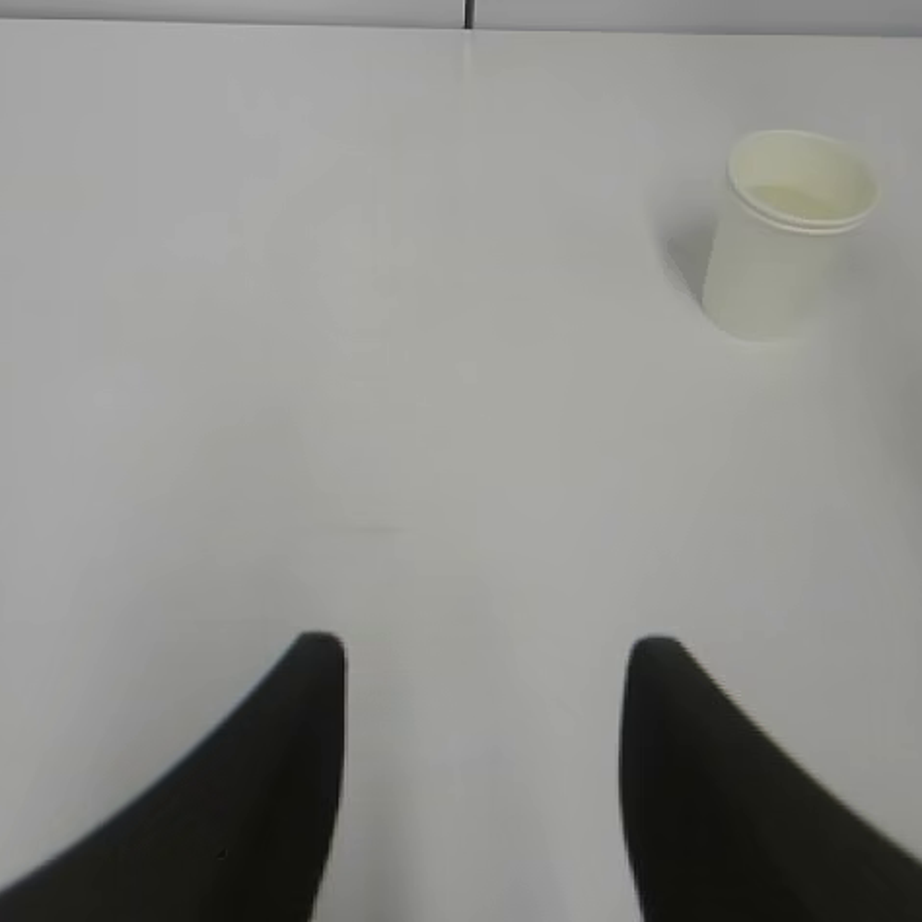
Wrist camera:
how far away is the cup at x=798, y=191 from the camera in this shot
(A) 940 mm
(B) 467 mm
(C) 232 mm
(B) 467 mm
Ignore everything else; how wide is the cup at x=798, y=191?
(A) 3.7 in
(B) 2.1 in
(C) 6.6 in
(B) 2.1 in
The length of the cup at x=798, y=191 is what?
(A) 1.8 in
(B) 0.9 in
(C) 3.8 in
(C) 3.8 in
